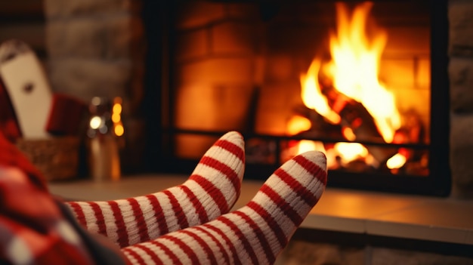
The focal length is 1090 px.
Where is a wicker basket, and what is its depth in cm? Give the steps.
Position in the image: (53, 155)
Endpoints: (17, 144), (78, 163)
Size in pixels = sqrt((78 - 17)^2 + (163 - 144)^2) = 64 px
True size: about 17.6 cm
Depth = focal length * true size / size in pixels = 1090 * 17.6 / 64 = 299.8 cm
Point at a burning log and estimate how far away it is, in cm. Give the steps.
Position in the image: (358, 123)
Endpoints: (325, 86), (387, 158)
Size in pixels = sqrt((387 - 325)^2 + (158 - 86)^2) = 95 px
True size: about 26.4 cm
Depth = focal length * true size / size in pixels = 1090 * 26.4 / 95 = 302.9 cm
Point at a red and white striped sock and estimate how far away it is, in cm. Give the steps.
Position in the image: (171, 201)
Endpoints: (90, 231), (242, 169)
Size in pixels = sqrt((242 - 90)^2 + (231 - 169)^2) = 164 px
True size: about 30.7 cm
Depth = focal length * true size / size in pixels = 1090 * 30.7 / 164 = 204.0 cm
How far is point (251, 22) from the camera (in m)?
3.121
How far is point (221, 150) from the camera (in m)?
2.134
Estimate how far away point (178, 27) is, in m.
3.205
